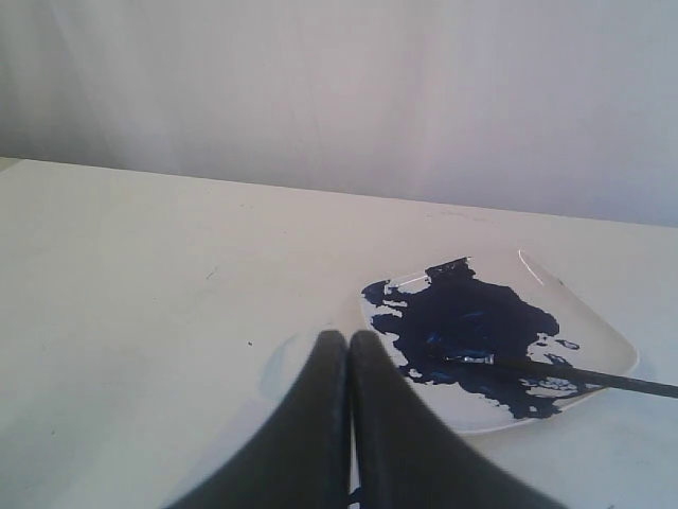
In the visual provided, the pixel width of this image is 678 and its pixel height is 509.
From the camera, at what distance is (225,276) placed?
746mm

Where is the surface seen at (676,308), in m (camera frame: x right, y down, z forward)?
(0.374, 0.084, 0.582)

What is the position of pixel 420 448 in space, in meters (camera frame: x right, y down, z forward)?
(0.011, 0.030, 0.072)

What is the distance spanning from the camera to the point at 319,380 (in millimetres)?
94

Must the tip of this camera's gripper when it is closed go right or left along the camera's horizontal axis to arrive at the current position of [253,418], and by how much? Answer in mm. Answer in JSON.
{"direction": "left", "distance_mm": 86}

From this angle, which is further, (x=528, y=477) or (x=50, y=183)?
(x=50, y=183)

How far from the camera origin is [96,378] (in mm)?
605

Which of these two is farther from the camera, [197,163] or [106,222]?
[197,163]

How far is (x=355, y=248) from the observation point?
2.505 feet

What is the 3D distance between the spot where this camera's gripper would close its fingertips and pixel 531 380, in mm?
453

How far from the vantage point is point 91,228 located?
0.924 m

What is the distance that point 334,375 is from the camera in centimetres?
9.5

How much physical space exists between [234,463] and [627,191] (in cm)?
82.1

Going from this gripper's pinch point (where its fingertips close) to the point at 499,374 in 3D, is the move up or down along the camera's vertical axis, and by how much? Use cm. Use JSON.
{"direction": "down", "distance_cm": 11.0}

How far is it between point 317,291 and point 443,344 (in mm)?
189

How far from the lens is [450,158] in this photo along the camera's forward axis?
86.7cm

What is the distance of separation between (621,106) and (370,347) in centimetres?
72.5

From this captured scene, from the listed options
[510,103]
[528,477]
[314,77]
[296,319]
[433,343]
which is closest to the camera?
[528,477]

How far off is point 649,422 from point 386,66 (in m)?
0.591

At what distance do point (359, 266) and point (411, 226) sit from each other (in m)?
0.122

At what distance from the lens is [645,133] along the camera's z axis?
2.324 feet

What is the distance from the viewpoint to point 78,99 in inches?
45.56

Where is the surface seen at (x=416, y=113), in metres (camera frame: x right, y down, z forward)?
(0.128, -0.192, 0.848)

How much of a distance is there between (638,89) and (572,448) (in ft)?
1.543

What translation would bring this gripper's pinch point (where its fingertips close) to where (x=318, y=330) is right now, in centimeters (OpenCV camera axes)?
(-2.5, 8.4, 50.6)

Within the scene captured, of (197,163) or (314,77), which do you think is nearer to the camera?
(314,77)

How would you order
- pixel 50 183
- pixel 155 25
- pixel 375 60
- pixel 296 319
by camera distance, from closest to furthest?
pixel 296 319 → pixel 375 60 → pixel 155 25 → pixel 50 183
